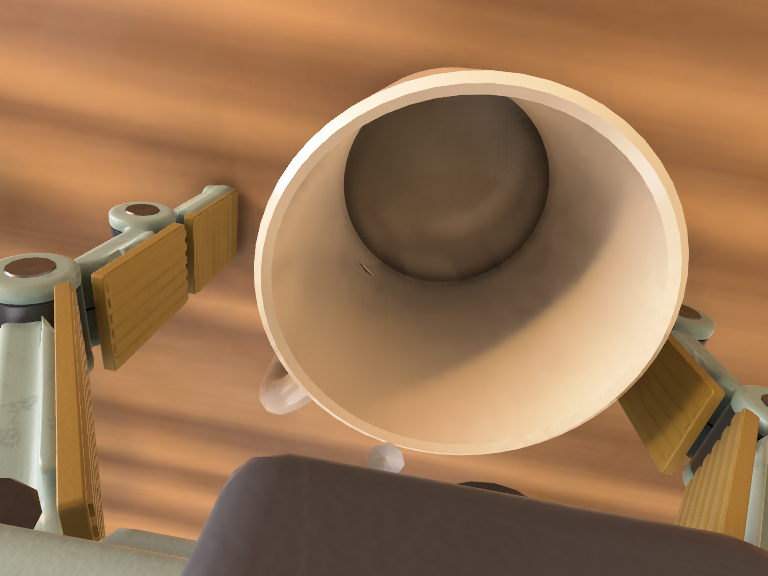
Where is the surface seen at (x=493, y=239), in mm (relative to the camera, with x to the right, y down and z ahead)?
(47, -21, 198)

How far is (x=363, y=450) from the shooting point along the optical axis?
270mm

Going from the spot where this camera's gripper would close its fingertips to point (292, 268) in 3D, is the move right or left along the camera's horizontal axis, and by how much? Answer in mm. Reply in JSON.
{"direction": "left", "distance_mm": 36}

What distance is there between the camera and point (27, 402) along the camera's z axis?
0.092m

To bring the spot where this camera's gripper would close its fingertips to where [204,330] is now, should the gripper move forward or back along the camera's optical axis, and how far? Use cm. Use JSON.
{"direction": "forward", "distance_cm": 3.5}

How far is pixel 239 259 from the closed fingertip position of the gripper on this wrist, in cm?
8.1

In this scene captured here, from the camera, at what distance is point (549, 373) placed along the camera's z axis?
0.439 feet

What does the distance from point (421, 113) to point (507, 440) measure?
122mm

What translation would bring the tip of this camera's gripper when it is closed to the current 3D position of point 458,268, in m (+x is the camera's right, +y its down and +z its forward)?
(0.022, 0.003, 0.001)

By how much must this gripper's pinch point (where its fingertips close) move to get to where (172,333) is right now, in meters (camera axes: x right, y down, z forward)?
(-0.122, 0.036, 0.037)

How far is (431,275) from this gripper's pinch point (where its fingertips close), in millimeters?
13

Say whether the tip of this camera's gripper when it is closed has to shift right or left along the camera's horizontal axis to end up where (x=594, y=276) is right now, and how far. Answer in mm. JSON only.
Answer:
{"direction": "right", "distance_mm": 52}

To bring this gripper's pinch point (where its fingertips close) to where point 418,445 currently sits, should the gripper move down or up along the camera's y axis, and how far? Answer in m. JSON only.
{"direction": "down", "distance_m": 0.055}

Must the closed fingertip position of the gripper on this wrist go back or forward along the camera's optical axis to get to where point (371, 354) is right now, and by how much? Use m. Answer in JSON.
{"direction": "back", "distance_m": 0.056}

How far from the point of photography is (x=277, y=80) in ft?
0.596

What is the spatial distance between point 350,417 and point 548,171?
12.6cm

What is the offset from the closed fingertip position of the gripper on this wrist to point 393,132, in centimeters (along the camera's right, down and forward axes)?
(-0.7, -4.9, -2.3)

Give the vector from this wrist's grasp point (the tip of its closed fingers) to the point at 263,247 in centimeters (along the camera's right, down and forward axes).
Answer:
(-3.7, 0.3, -10.4)

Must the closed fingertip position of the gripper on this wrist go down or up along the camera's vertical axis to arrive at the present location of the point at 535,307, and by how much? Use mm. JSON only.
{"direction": "down", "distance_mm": 19}

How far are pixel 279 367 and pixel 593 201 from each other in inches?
4.53
